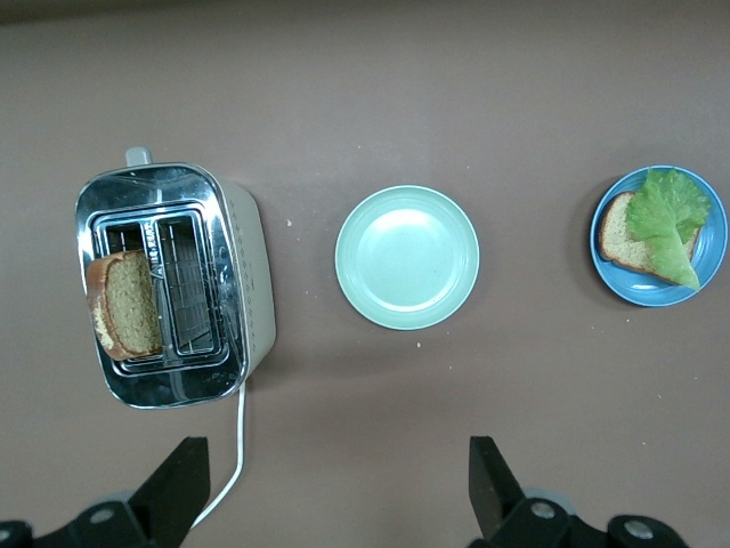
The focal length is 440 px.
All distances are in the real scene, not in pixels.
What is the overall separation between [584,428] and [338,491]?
14.99 inches

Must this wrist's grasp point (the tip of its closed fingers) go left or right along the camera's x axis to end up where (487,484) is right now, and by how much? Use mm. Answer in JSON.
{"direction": "right", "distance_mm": 44}

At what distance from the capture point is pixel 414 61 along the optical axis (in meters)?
0.61

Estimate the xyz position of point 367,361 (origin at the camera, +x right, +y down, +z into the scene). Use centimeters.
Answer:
(-0.1, 11.9, 64.1)

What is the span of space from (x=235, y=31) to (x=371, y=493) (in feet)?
2.25

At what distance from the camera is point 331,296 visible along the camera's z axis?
0.63 meters

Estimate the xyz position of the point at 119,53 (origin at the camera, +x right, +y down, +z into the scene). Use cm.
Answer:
(-34.0, -30.7, 59.6)

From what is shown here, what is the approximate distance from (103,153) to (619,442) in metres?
0.86

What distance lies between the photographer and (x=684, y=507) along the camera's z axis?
67.4 cm

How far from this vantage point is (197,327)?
0.46 m

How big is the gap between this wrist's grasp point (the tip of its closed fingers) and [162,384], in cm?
35.0

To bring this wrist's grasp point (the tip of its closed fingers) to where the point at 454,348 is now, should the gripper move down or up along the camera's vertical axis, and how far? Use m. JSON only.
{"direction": "down", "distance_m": 0.039}

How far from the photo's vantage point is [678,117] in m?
0.63

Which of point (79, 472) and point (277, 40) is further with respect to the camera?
point (79, 472)

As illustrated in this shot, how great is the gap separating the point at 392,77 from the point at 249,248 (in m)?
0.31

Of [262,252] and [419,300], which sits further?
[419,300]

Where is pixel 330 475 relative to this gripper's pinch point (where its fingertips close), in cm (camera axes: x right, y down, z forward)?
(-4.7, 22.9, 48.9)

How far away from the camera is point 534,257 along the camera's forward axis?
63.6 cm

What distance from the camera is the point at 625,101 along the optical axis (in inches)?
24.47

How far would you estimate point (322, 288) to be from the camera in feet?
2.07

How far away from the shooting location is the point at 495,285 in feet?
2.09

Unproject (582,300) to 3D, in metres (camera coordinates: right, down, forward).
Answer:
(0.312, 0.032, 0.643)

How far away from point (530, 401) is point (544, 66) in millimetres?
480

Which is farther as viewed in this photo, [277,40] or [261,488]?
[261,488]

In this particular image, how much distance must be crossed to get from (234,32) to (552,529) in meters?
0.67
